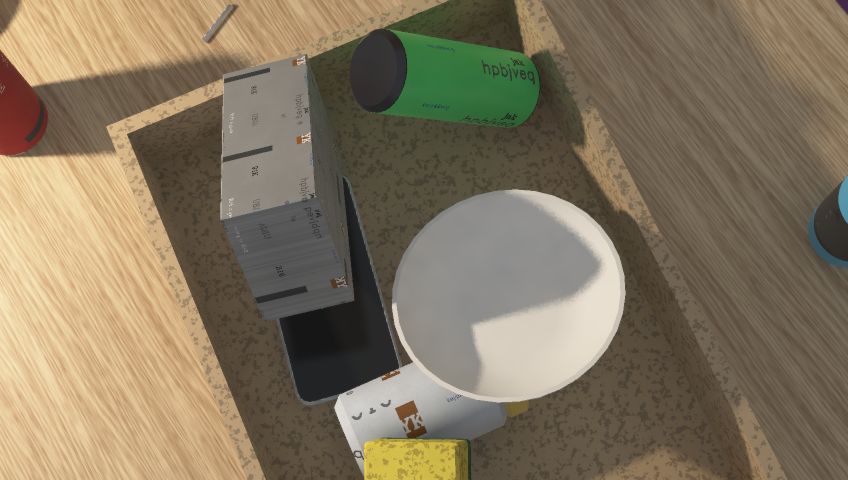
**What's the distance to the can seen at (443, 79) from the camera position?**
about 79.4 centimetres

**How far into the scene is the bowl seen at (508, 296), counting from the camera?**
about 80.9 centimetres

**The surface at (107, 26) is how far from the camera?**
about 92.9 centimetres

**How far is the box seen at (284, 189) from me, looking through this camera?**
about 72.9 centimetres

